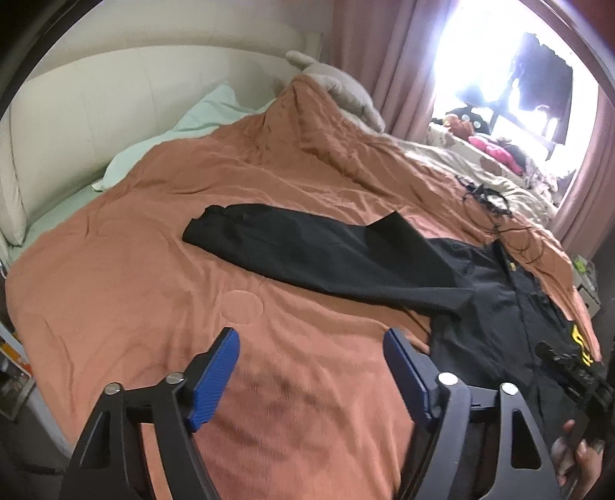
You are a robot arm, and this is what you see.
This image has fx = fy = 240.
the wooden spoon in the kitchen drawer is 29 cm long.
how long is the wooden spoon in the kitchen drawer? the wooden spoon is 29 cm long.
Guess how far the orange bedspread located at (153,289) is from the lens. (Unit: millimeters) 264 millimeters.
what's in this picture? a dark jacket is spread out on a bed with an orange-brown cover, with a bright window and curtains behind it and gripper fingers at the bottom edge.
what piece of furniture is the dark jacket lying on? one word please bed
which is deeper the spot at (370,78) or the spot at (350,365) The spot at (370,78).
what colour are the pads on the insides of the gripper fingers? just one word blue
